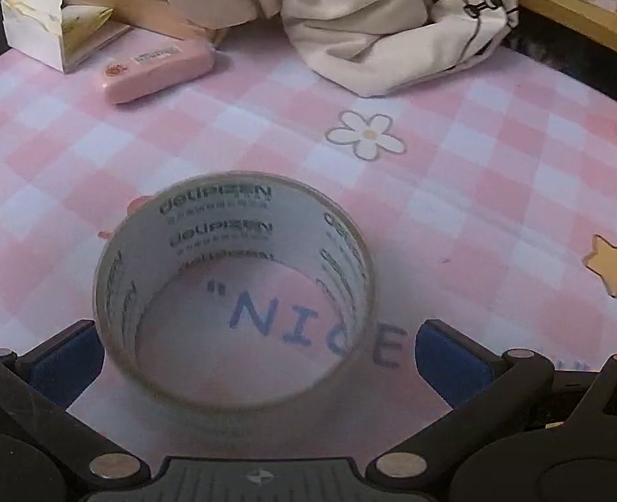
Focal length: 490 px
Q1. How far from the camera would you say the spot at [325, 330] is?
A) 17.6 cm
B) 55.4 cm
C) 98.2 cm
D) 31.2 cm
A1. A

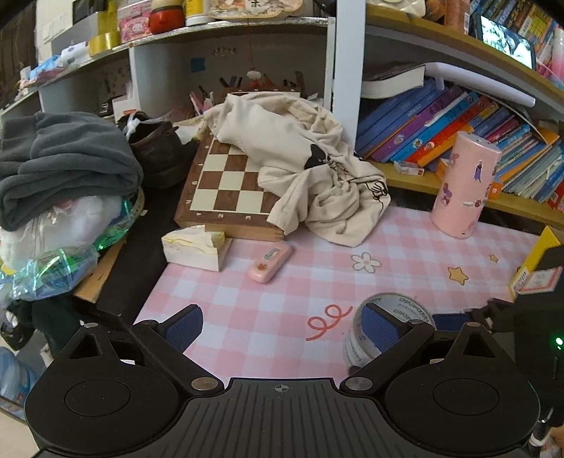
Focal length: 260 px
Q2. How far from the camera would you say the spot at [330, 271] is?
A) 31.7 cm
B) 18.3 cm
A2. A

